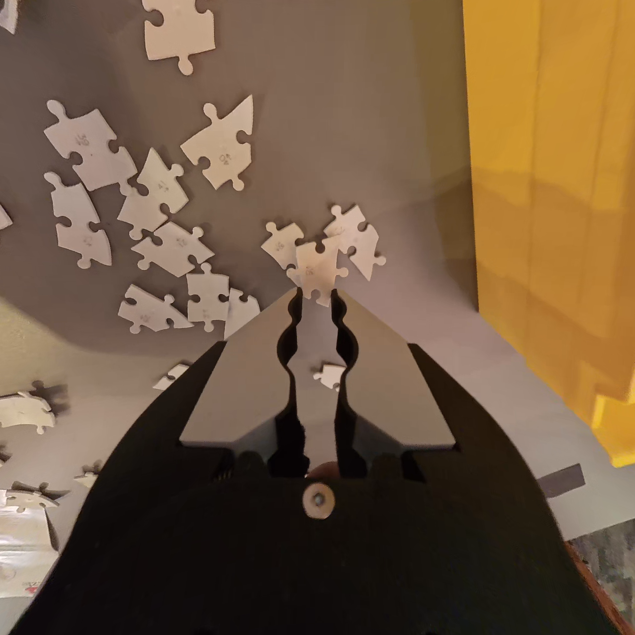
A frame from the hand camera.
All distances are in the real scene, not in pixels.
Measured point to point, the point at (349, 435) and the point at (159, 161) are 14.9 centimeters apart.
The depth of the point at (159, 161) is 13.0 centimeters.
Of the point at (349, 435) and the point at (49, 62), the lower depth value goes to the point at (349, 435).
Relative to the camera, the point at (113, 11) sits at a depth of 10.7 centimeters.
